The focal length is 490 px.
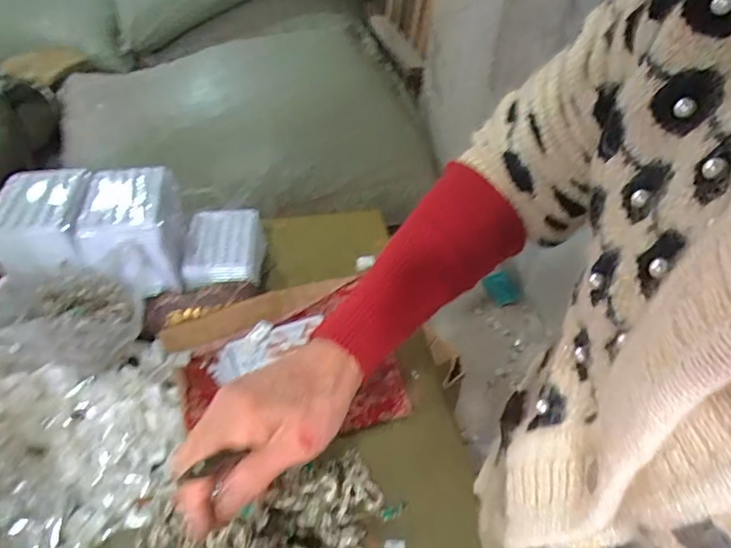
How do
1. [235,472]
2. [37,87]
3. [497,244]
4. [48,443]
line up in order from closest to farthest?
[235,472], [497,244], [48,443], [37,87]

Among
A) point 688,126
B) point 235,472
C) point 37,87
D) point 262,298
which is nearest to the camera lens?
point 688,126

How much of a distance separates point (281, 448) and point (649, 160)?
9.38 inches

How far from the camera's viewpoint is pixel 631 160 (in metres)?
0.226

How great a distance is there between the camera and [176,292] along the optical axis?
608 mm

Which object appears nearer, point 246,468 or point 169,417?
point 246,468

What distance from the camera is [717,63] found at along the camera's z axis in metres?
0.192

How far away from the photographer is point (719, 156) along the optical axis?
0.180m

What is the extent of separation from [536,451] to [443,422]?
0.343 metres

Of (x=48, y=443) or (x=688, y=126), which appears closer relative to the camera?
(x=688, y=126)

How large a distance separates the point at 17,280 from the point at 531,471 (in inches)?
21.31

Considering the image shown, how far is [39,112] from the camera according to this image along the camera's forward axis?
4.349ft

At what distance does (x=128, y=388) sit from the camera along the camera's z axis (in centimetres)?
53.3

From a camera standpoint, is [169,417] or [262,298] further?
[262,298]

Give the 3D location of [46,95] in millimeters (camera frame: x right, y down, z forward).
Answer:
(-838, -468, 1287)

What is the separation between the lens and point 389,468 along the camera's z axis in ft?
1.745

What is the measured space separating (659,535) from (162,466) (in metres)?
0.466

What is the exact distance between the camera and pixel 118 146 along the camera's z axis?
1467mm

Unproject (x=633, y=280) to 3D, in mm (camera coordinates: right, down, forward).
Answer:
(114, 3, 208)

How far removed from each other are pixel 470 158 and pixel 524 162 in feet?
0.185

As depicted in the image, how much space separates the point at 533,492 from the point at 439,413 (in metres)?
0.351

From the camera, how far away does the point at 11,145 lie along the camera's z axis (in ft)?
4.547

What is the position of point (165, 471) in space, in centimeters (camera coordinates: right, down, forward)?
(-20.6, 20.4, 50.4)
